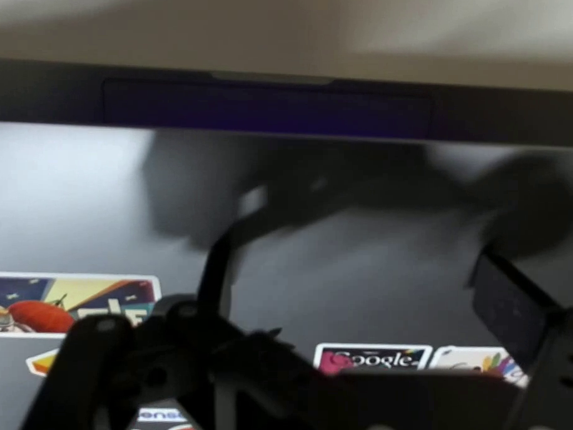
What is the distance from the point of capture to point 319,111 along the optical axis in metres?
0.19

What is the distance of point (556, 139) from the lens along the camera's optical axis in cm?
20.2

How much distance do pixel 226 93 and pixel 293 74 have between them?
0.03 metres

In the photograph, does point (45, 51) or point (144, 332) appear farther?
point (45, 51)

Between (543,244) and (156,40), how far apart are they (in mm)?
163

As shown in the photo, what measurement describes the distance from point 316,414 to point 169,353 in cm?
4.9

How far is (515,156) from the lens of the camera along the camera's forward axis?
0.14m

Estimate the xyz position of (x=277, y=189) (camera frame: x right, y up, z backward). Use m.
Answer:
(-0.003, 0.008, -0.145)

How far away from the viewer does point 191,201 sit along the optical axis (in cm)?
14.5

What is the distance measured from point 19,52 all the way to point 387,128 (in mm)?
154

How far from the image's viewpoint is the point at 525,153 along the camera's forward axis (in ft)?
0.46

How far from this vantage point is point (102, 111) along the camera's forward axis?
18.8 cm

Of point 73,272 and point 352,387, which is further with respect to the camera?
point 73,272

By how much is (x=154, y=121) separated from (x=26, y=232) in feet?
0.23

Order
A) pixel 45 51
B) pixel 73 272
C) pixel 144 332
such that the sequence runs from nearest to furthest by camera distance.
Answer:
pixel 144 332, pixel 73 272, pixel 45 51

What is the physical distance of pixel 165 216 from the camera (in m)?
0.15

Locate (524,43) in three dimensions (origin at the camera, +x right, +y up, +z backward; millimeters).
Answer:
(97, 70, -191)

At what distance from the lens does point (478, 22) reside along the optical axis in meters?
0.19

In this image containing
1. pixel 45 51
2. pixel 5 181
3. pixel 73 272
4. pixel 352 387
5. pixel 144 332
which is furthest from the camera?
pixel 45 51

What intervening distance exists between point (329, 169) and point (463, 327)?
88 millimetres

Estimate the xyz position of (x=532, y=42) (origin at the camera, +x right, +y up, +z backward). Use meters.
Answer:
(0.100, 0.070, -0.191)

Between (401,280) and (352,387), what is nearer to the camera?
(352,387)

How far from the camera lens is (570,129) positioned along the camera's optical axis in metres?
0.20
